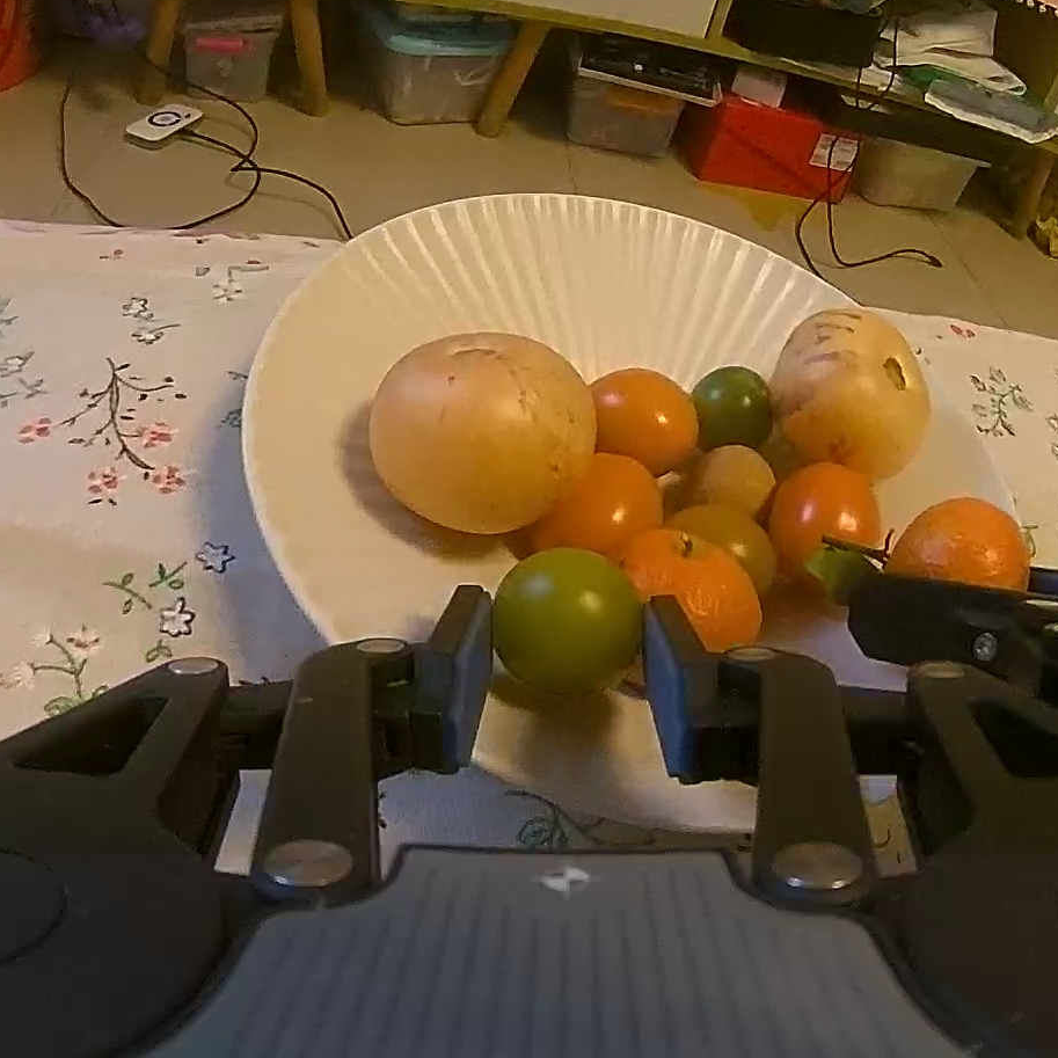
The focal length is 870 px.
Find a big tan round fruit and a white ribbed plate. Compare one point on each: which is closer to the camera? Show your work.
Big tan round fruit: at (484, 423), depth ≈ 17.9 cm
White ribbed plate: at (613, 283), depth ≈ 27.8 cm
Compare the depths: 17.9 < 27.8
Closer: big tan round fruit
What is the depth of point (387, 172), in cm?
95.1
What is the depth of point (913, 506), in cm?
23.7
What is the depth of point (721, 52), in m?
0.990
